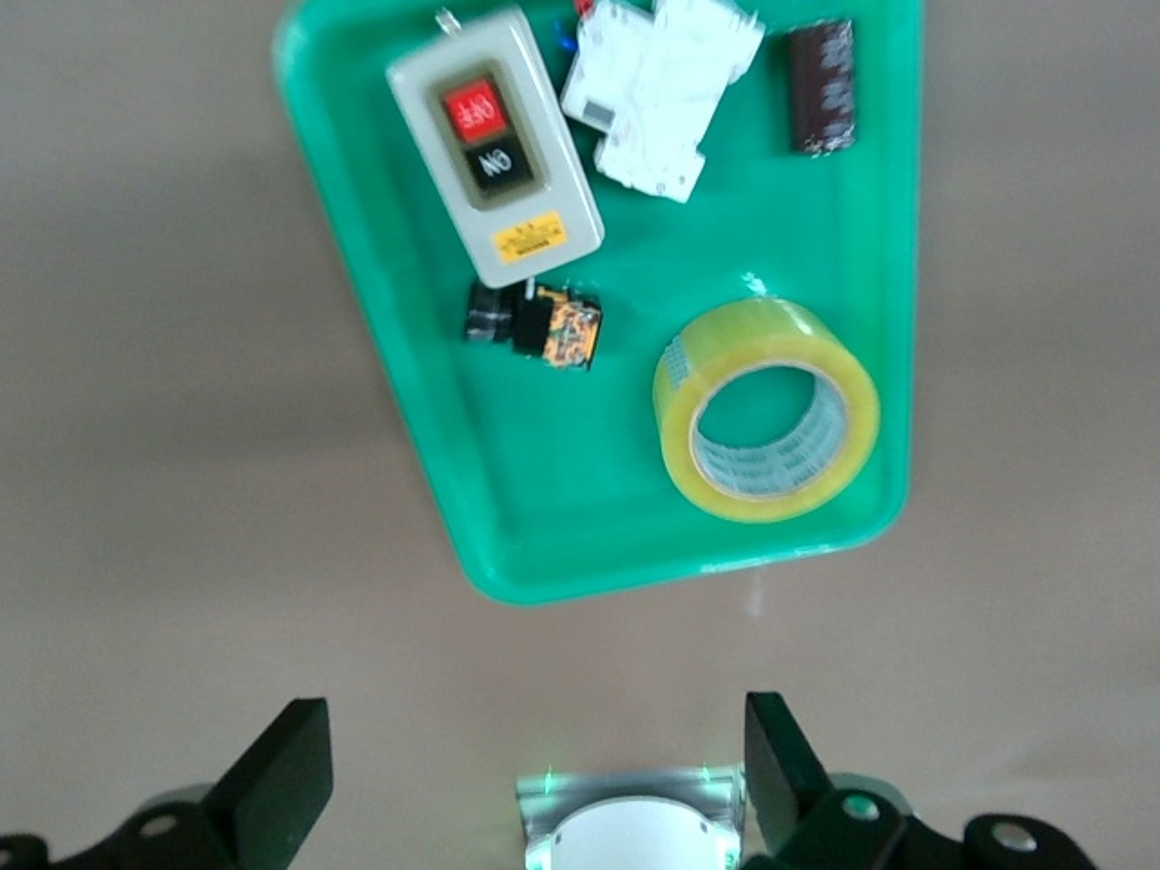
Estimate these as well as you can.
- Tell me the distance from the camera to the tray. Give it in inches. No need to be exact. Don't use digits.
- seventeen inches
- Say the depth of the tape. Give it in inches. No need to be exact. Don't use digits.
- fifteen inches
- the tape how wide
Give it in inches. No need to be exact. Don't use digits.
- four inches
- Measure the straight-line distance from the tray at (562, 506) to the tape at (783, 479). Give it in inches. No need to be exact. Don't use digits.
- five inches
